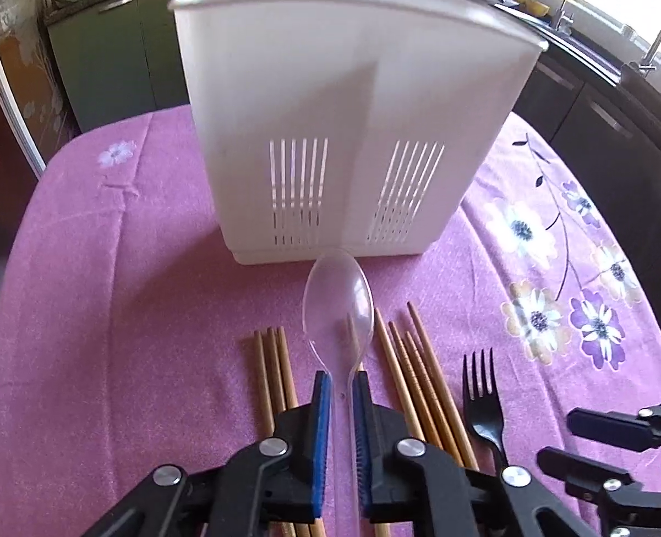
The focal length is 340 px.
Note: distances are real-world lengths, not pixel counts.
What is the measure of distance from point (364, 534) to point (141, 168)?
12.36 inches

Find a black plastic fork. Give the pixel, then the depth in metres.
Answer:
[481,401], 0.171 metres

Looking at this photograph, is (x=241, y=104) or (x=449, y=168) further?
(x=449, y=168)

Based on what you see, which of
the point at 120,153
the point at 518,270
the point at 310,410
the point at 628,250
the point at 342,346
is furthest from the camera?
the point at 628,250

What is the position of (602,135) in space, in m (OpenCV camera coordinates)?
(0.617, -0.326, 0.547)

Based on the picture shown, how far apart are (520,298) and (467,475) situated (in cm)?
18.7

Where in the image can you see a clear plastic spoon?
(340, 302)

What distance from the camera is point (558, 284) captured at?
0.749ft

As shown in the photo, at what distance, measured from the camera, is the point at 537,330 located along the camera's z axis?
20.4cm

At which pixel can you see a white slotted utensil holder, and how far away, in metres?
(343, 121), 0.126 metres

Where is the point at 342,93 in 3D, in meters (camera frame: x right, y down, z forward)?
(0.004, -0.065, 0.114)

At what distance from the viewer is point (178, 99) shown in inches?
55.87

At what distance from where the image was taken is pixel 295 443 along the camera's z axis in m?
0.076

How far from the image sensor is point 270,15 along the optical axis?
8.3cm

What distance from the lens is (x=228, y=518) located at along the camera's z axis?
0.154 feet

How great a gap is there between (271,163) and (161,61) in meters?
1.583

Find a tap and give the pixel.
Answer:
(657,36)

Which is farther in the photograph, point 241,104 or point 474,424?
point 474,424

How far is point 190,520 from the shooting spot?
0.173ft

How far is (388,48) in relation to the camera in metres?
0.098
